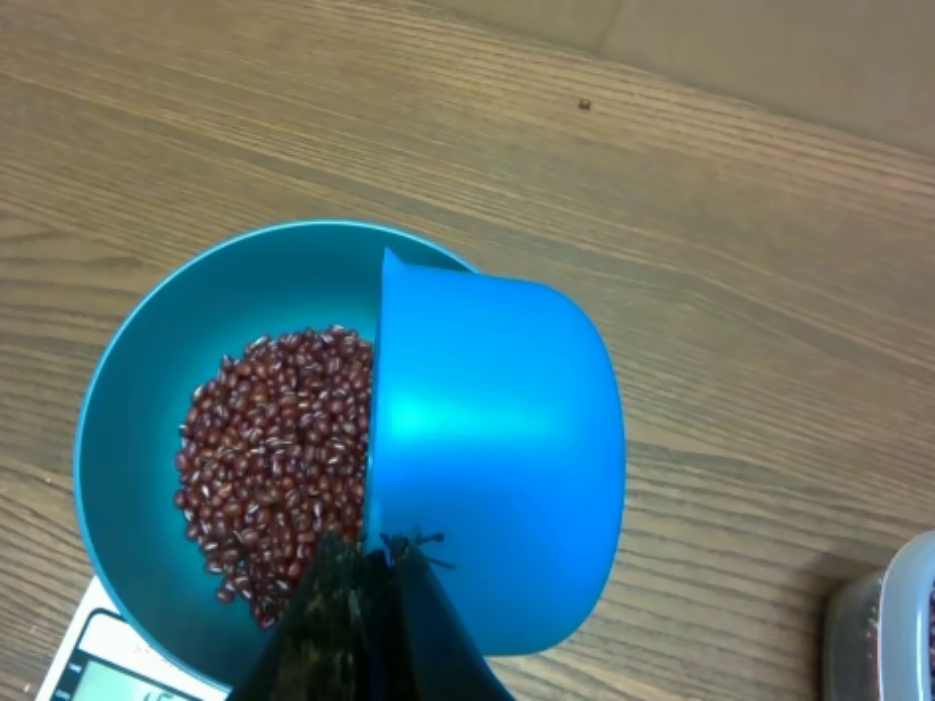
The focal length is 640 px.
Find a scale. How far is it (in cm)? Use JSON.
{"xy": [107, 668], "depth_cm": 25.7}
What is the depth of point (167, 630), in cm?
20.0
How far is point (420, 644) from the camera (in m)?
0.063
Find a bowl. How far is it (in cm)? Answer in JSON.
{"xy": [284, 278], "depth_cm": 26.6}
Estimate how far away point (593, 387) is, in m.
0.111
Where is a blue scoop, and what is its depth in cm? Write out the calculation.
Position in the image: (496, 474)
Edges: (371, 448), (622, 465)
Apparent size = √((622 - 371)² + (465 - 448)²) = 252 px
True size ≈ 4.2 cm
Depth = focal length · true size / apparent size = 640 · 4.2 / 252 = 10.7 cm
